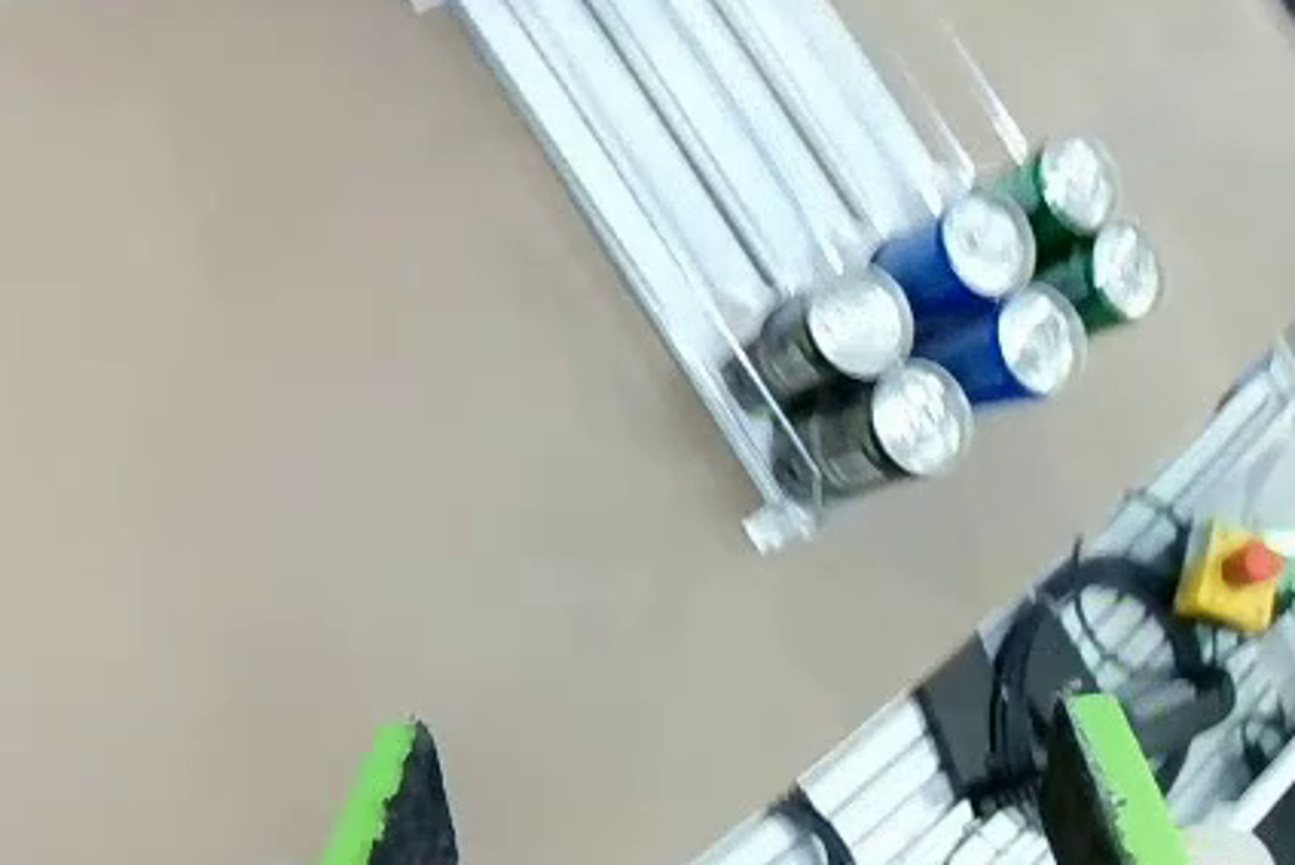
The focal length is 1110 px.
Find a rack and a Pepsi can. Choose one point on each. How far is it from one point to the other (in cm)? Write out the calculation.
Rack: pixel (716, 120), depth ≈ 61.8 cm
Pepsi can: pixel (1021, 349), depth ≈ 49.3 cm
Offset across the image ≈ 19.4 cm
Depth offset = 61.8 - 49.3 = 12.5 cm
Straight-line distance = √(offset across the image² + depth offset²) = √(19.4² + 12.5²) = 23.1 cm
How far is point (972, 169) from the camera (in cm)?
68.0
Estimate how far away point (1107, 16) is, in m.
0.757
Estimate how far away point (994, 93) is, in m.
0.700
